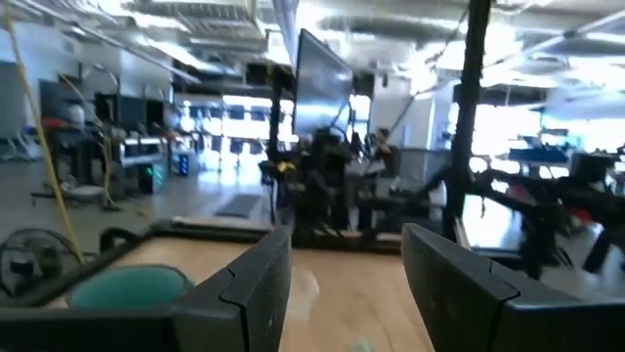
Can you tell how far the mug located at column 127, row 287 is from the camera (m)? around 0.38 m
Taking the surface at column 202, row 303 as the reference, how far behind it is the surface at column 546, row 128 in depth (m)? around 4.53 m
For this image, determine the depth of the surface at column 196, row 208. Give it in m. around 3.59 m
